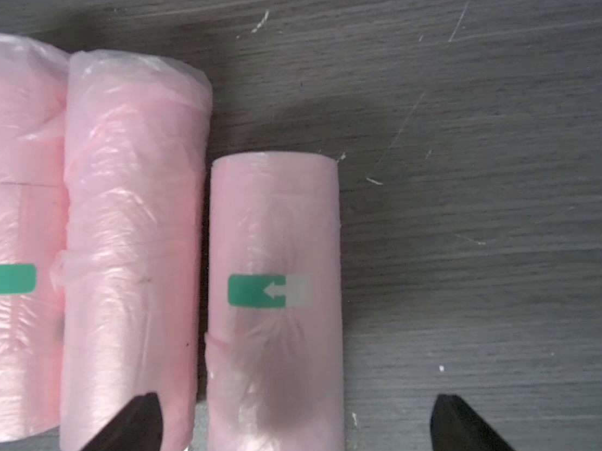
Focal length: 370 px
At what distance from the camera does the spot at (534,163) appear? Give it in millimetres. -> 151 millimetres.
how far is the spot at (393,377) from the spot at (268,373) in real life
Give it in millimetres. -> 65 millimetres.
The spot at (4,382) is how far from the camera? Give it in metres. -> 0.133 metres.
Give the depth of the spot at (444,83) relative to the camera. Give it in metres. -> 0.155 metres.
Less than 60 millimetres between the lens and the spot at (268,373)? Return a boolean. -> False
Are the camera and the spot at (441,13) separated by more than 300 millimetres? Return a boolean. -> False
